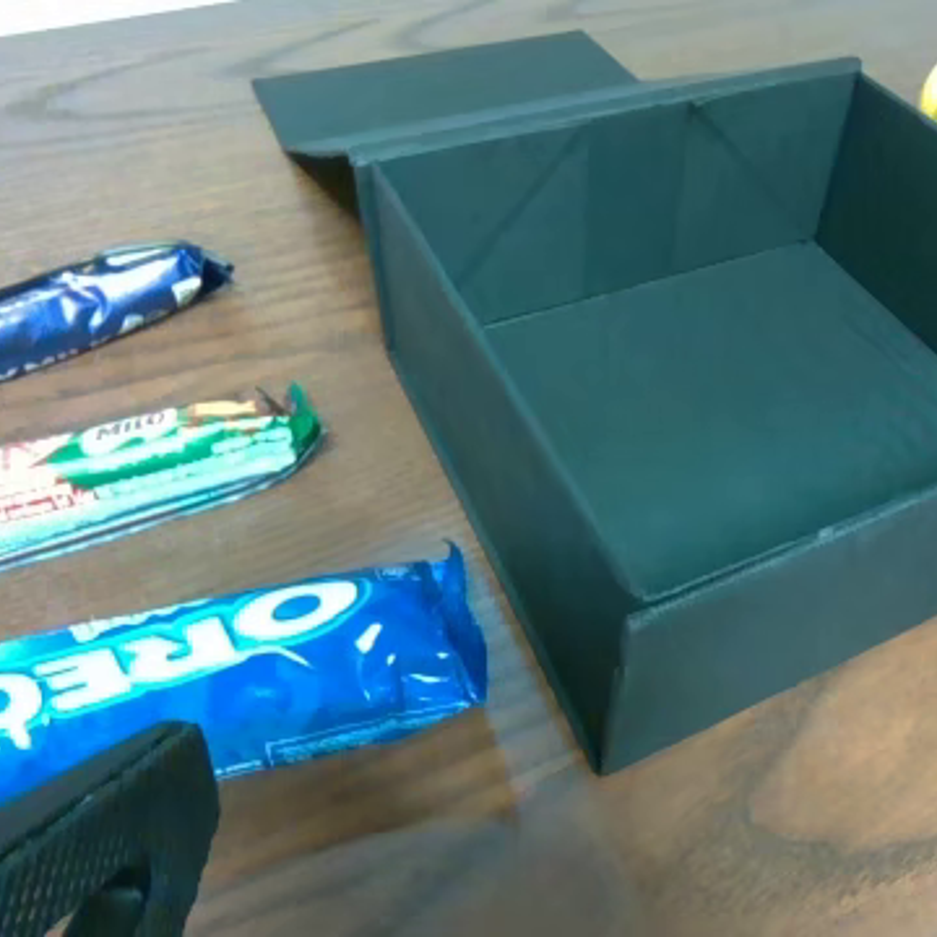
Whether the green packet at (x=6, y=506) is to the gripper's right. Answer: no
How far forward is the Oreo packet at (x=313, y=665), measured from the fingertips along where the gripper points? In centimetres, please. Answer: 9
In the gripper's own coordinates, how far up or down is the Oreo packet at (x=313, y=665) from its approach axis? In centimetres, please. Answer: 6 down
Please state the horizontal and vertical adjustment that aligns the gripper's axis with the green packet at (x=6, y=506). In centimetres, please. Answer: 17 left and 4 down
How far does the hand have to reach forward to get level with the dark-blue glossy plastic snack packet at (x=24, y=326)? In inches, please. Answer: 8
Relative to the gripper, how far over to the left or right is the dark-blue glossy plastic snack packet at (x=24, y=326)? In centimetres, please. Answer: 20 left
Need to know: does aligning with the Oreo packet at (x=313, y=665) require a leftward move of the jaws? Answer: yes
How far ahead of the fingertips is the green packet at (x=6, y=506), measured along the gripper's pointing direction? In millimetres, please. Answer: 137
